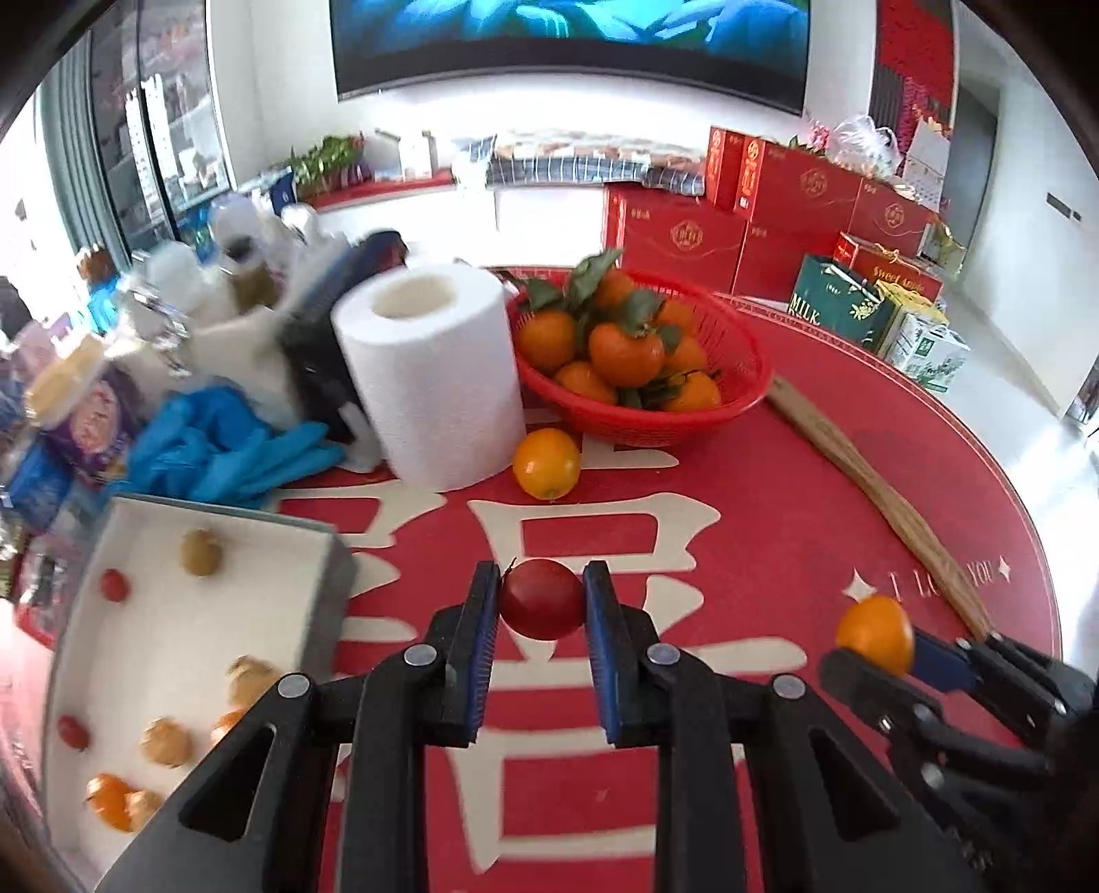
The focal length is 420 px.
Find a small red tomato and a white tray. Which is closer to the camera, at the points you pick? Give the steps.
Small red tomato: pixel (542, 600), depth ≈ 11.1 cm
White tray: pixel (302, 543), depth ≈ 17.9 cm
Depths: 11.1 < 17.9
Closer to the camera: small red tomato
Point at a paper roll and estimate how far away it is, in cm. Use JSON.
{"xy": [430, 384], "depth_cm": 17.2}
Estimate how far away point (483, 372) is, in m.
0.184
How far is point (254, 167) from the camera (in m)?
1.154
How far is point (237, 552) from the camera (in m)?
0.194
